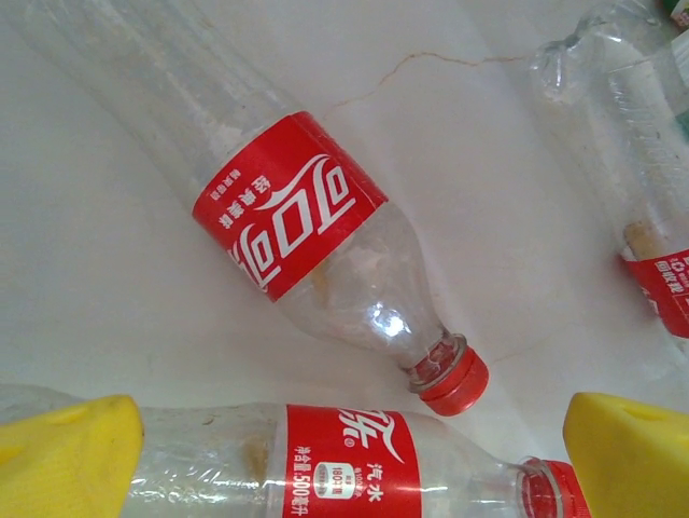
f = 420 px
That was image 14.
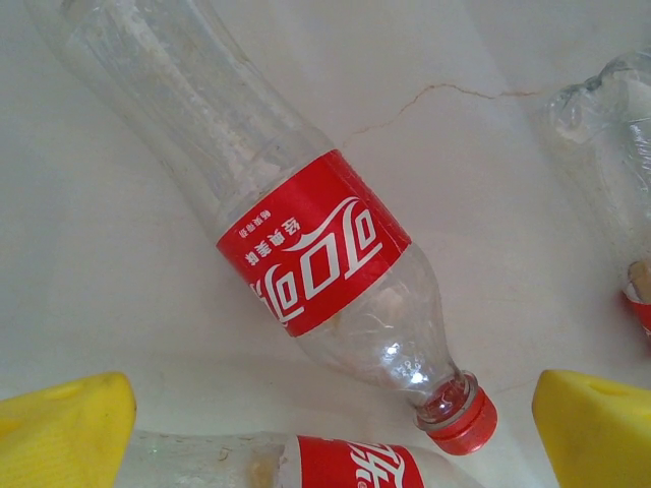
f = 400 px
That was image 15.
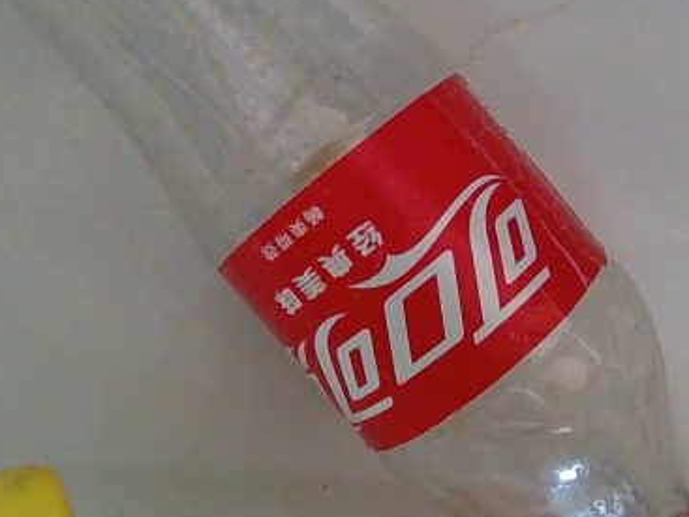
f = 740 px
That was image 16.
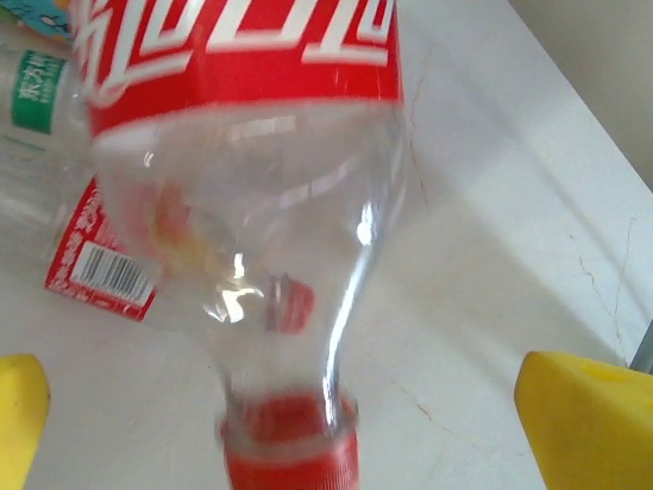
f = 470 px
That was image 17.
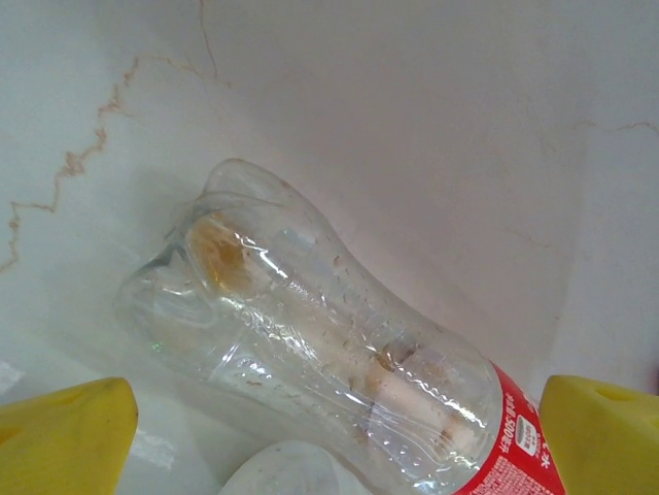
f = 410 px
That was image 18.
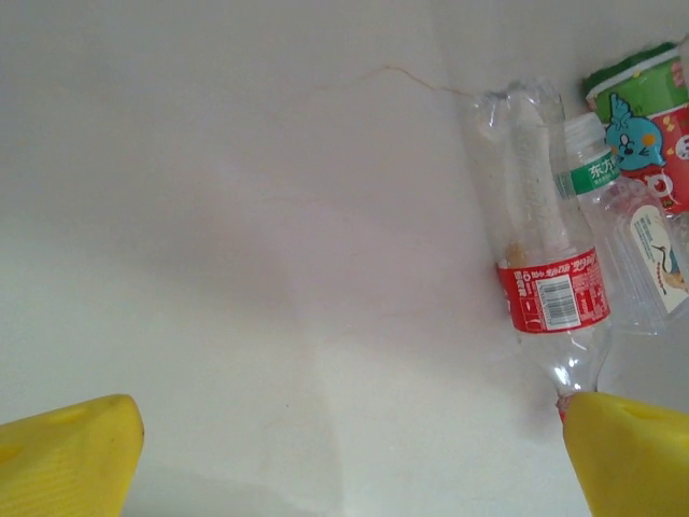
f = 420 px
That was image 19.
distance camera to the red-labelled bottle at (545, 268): 264 millimeters.
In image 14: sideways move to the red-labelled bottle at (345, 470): Left by 2 millimeters.
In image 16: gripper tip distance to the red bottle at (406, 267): 40 millimeters.
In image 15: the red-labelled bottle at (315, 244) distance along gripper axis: 50 millimeters.
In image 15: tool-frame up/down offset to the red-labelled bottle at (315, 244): Up by 14 millimeters.
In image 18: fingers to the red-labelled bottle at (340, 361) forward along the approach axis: 21 millimeters.
